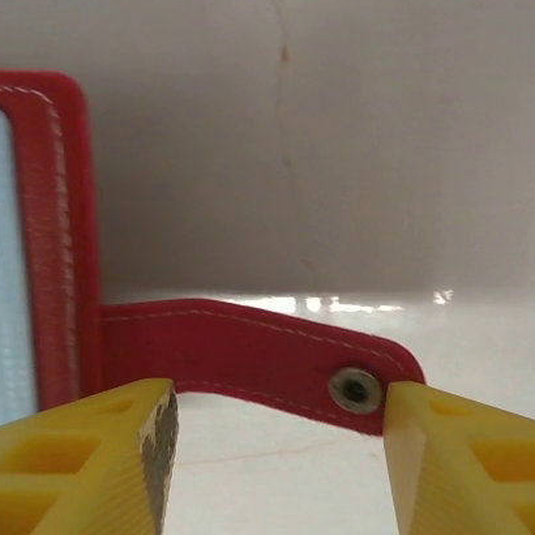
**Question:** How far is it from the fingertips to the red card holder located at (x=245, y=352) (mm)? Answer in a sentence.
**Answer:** It's 16 mm.

